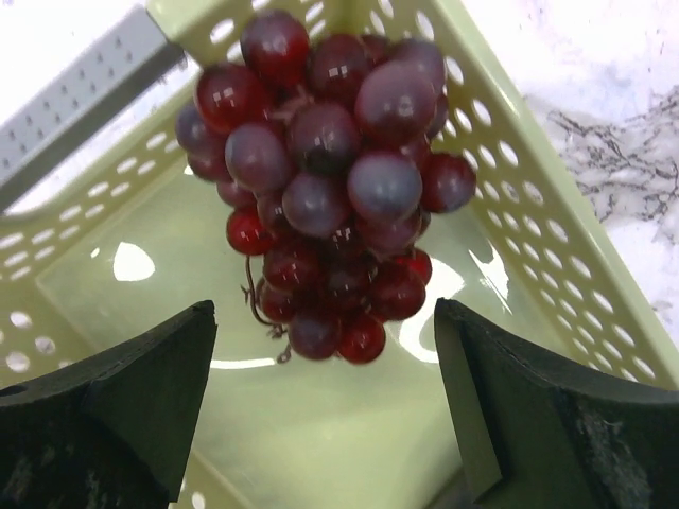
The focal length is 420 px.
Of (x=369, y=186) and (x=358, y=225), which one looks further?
(x=358, y=225)

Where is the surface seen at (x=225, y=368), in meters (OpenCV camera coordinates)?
(-0.060, 0.057, 0.213)

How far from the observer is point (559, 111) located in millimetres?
192

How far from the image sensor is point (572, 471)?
63 mm

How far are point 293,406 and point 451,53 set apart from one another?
0.179 m

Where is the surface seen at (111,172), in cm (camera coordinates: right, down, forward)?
(-8.6, -3.2, 15.3)

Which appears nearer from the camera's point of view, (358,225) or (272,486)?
(358,225)

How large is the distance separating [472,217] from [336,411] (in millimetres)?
121

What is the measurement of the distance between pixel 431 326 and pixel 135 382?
0.490 ft

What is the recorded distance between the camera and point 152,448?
9.9cm

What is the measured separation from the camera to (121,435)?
0.086m

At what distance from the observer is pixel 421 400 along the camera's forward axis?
0.717 feet

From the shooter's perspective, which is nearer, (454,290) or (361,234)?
(361,234)

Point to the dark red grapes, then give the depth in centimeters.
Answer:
(324, 170), 11.4 centimeters

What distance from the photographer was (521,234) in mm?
166

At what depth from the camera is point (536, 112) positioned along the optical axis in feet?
0.629

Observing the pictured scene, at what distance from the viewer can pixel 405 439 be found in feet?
0.732
